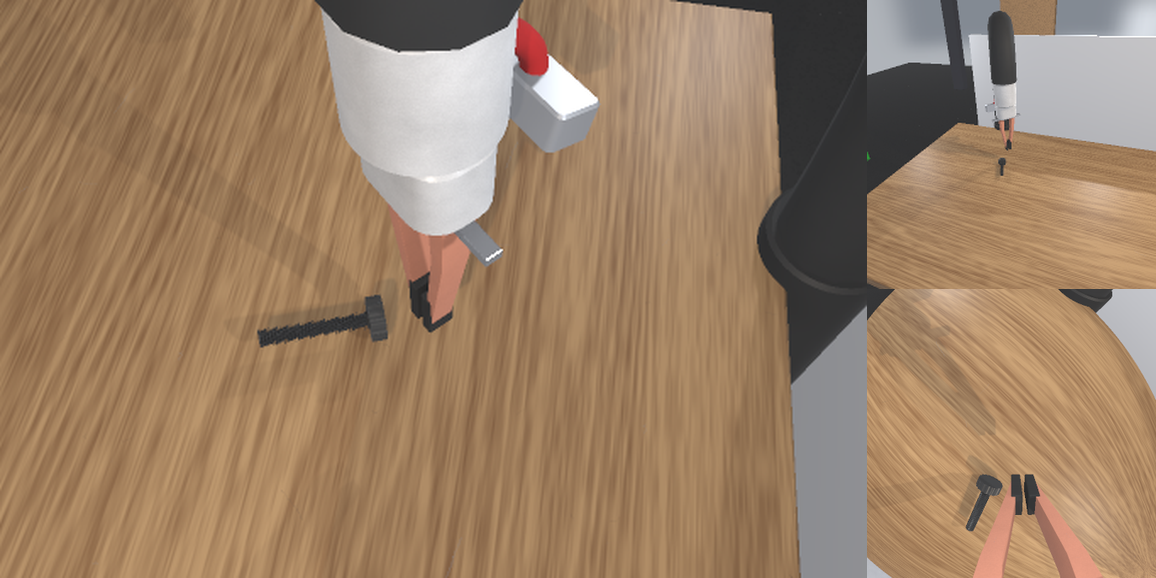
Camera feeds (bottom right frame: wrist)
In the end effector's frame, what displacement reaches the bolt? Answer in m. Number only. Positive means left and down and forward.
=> [0.034, 0.016, 0.019]
